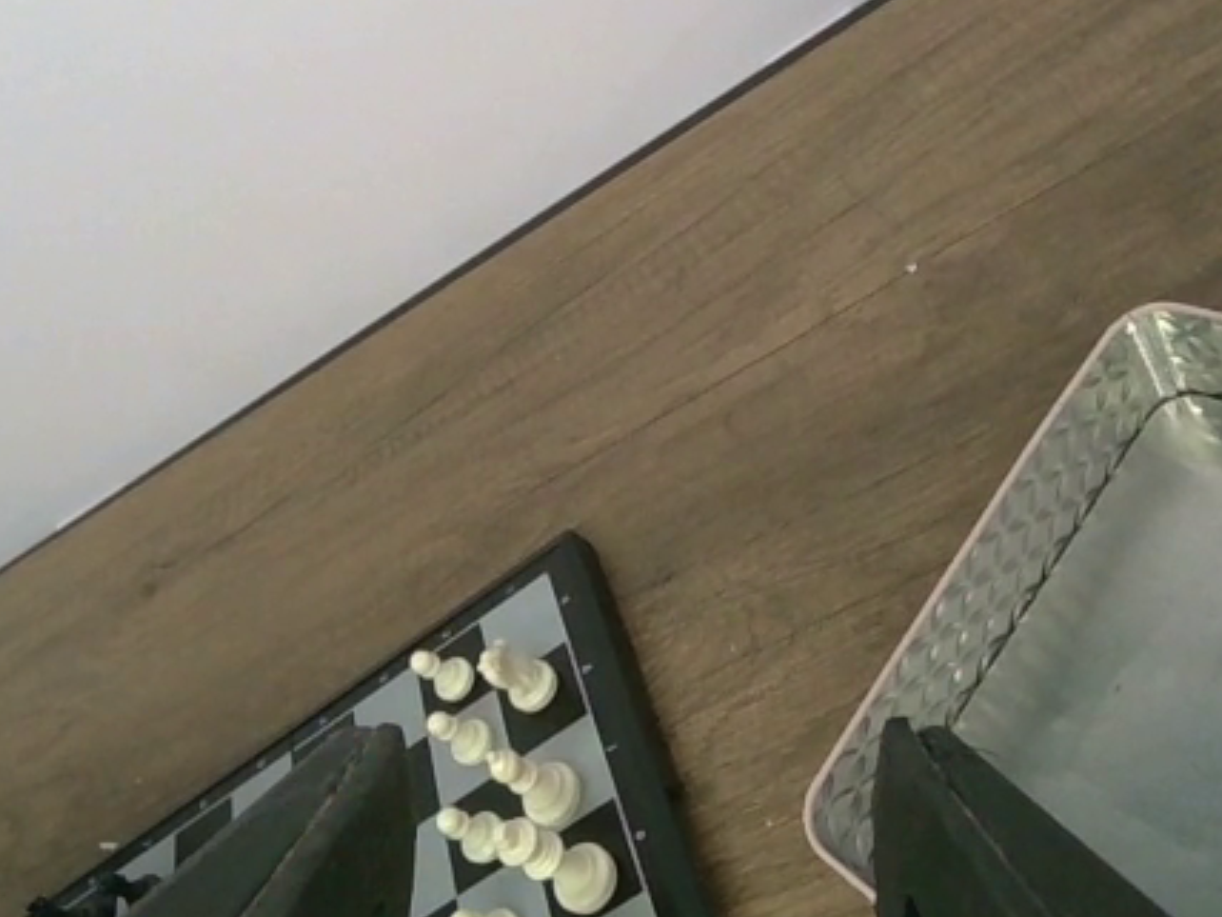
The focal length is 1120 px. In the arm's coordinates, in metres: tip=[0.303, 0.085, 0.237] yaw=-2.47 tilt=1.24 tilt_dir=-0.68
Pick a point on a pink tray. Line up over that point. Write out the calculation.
Pink tray: at (1000, 567)
Spot straight below the gripper: below the image
Error right in the image ≈ -0.006 m
Error up in the image ≈ 0.131 m
Image right, in the arm's axes = (cos(yaw), sin(yaw)) = (cos(-2.47), sin(-2.47)) = (-0.783, -0.622)
Image up, in the arm's axes = (-sin(yaw), cos(yaw)) = (0.622, -0.783)
Move = error right * image right + error up * image up = -0.006 * (-0.783, -0.622) + 0.131 * (0.622, -0.783) = (0.086, -0.099) m
Target = tip + move = (0.303, 0.085) + (0.086, -0.099) = (0.389, -0.014) m
Distance to move = sqrt(0.086^2 + (-0.099)^2) = 0.131 m
Lined up before moving (within 0.02 m)? 0.131 >= 0.02, so no
